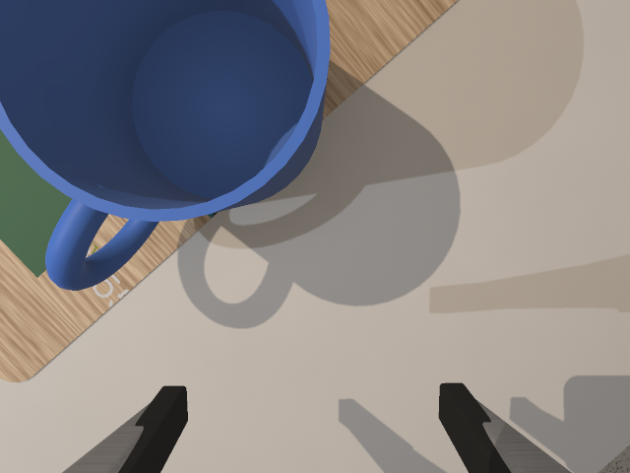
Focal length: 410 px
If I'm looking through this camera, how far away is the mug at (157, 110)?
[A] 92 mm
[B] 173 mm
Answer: B
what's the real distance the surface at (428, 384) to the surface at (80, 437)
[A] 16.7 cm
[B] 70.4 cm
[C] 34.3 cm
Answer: A
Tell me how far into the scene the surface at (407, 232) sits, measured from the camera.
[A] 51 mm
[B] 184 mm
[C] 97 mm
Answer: B
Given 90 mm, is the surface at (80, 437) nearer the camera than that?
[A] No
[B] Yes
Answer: A
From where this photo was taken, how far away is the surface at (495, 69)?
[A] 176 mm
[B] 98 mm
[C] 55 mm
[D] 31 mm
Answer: A
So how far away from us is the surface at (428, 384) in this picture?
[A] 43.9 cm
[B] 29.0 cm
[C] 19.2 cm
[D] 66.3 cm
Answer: C
